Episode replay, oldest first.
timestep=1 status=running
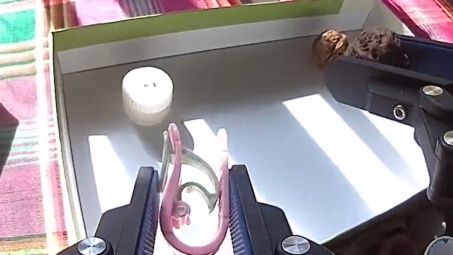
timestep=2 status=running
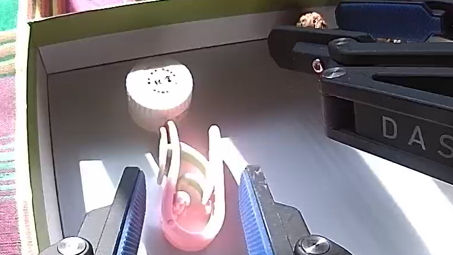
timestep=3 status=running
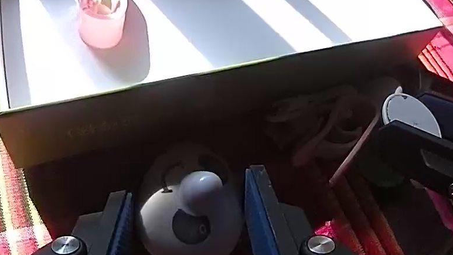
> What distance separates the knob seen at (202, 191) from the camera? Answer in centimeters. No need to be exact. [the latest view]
11 cm
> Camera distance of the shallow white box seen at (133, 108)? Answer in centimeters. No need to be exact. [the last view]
12 cm
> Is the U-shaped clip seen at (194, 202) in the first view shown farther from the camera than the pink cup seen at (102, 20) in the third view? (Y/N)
N
